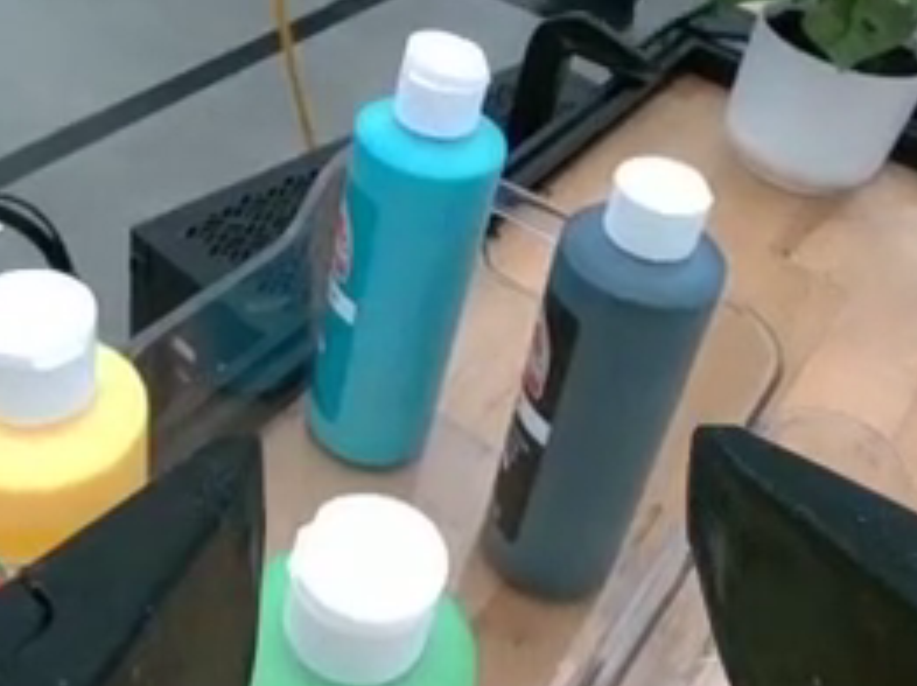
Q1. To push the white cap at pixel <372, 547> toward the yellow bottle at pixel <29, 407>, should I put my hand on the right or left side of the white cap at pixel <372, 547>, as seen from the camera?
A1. right

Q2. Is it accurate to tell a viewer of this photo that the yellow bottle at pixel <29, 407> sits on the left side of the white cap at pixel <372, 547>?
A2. yes

